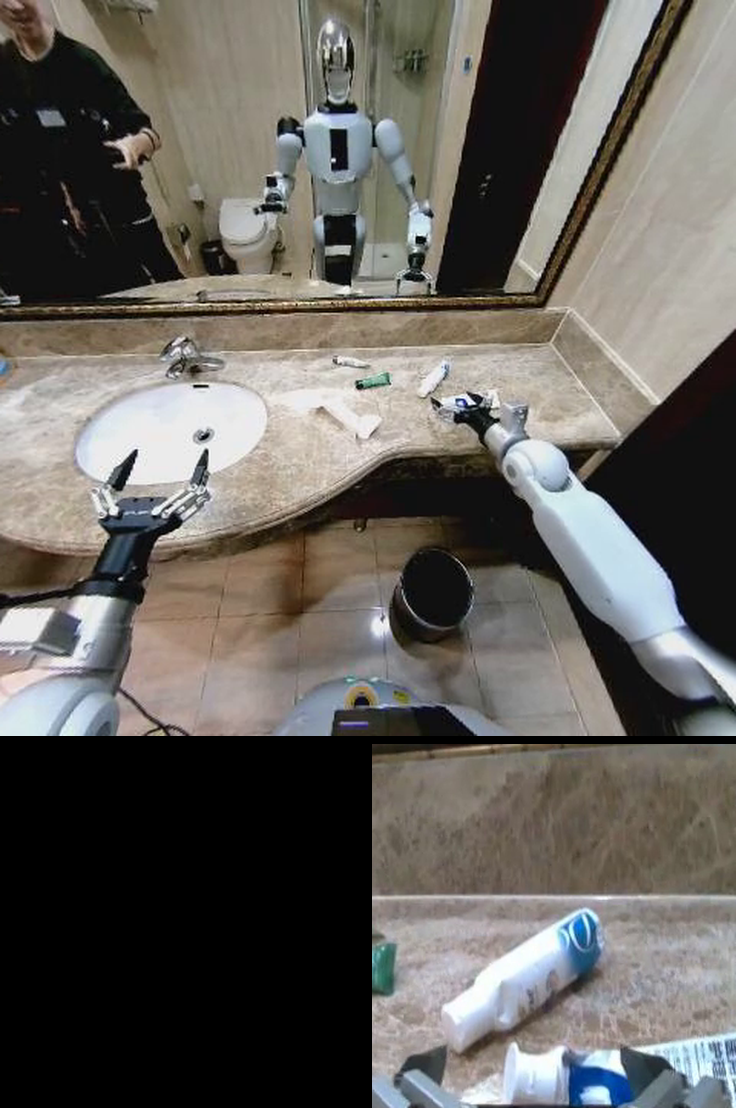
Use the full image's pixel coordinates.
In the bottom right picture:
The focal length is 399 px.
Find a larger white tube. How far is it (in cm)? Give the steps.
Position in the image: (525, 979)
Opposite edges: (445, 1035), (600, 925)
Size in the image = sqrt((600 - 445)**2 + (1035 - 925)**2) = 190 px
Real size ~ 14.0 cm
Depth = focal length * real size / size in the image = 399 * 14.0 / 190 = 29.4 cm
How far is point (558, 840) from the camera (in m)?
0.44
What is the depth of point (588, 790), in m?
0.42
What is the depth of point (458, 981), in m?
0.35
